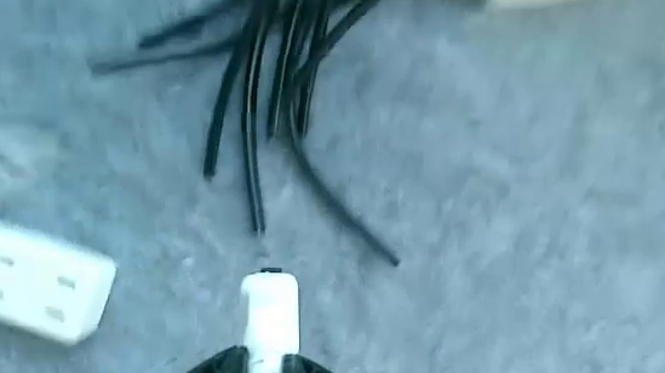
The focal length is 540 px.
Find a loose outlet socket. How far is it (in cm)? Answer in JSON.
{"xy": [29, 281], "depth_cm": 18.4}
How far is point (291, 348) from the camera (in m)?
0.132
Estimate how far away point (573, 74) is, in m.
0.197
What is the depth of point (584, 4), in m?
0.195
